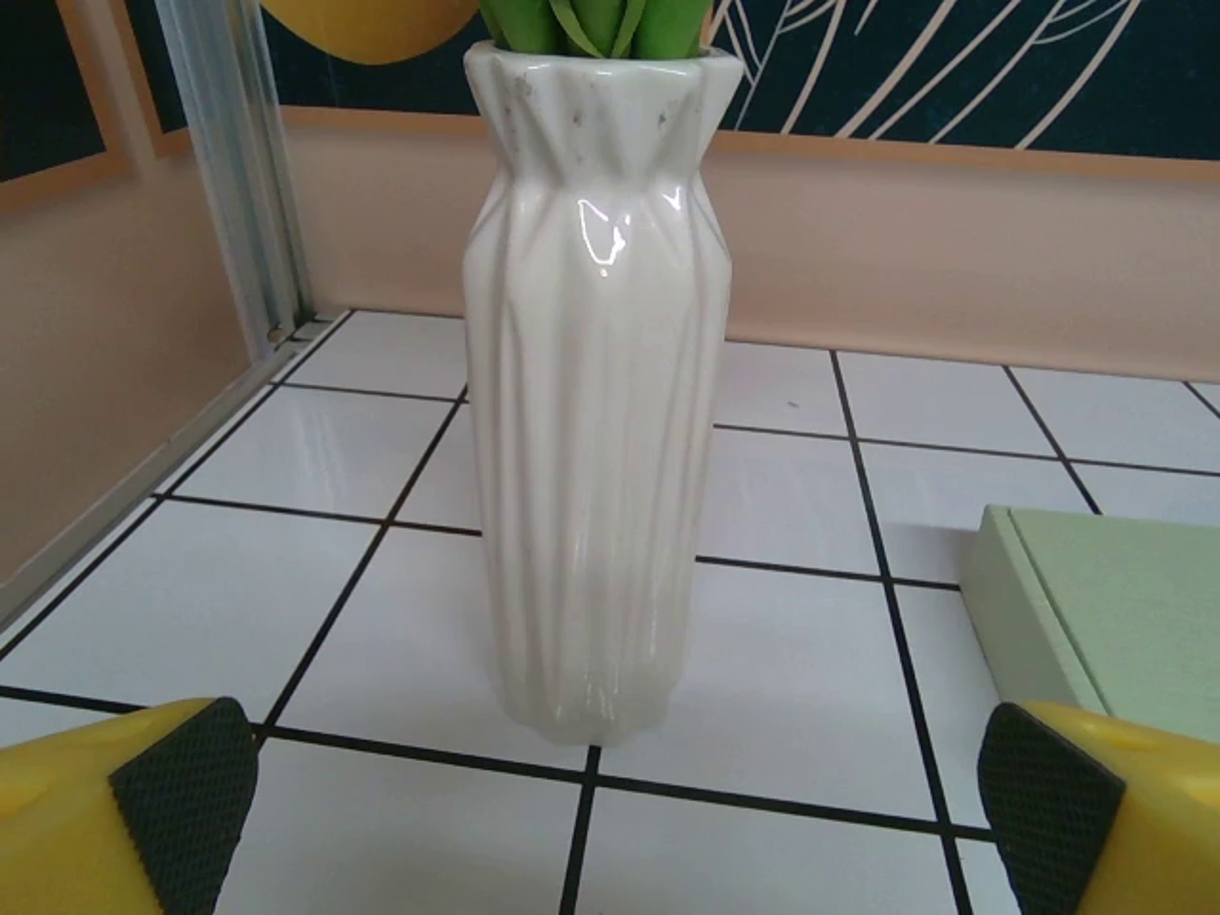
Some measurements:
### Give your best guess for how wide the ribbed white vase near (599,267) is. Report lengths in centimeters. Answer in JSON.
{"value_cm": 5.4}

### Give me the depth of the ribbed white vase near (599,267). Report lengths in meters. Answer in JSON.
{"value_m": 0.142}

